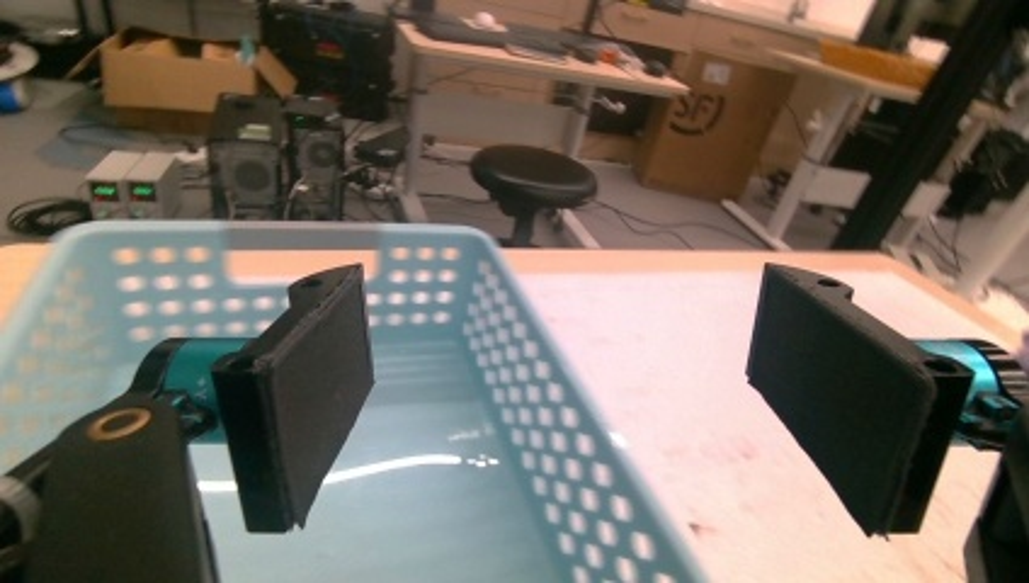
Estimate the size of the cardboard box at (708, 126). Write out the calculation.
Physical size ≈ 64.4 cm
Edges: (678, 192), (740, 60)
Size in pixels = √((740 - 678)² + (192 - 60)²) = 146 px
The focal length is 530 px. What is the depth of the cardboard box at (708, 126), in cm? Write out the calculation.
Distance from the camera = focal length · physical size / size in pixels = 530 · 64.4 / 146 = 233.8 cm
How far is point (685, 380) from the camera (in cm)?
38.0
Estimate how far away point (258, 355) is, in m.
0.068
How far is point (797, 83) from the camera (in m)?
2.383
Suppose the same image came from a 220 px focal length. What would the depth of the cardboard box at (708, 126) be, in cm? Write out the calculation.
Distance from the camera = focal length · physical size / size in pixels = 220 · 64.4 / 146 = 97.0 cm
